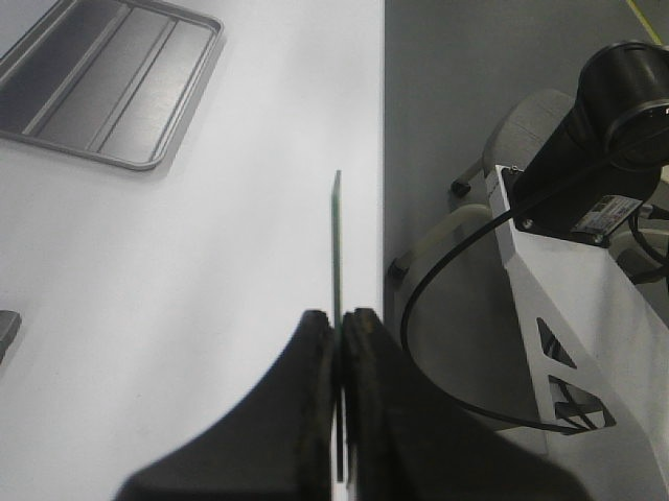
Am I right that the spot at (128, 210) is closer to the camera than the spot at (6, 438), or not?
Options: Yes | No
No
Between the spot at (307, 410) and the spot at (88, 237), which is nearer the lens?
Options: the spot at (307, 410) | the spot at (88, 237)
the spot at (307, 410)
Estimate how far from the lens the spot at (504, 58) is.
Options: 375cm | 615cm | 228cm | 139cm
228cm
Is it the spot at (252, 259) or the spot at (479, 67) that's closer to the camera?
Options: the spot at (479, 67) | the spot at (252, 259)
the spot at (252, 259)
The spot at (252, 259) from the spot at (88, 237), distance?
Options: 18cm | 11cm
11cm
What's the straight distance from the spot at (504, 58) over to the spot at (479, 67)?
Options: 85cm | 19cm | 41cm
19cm
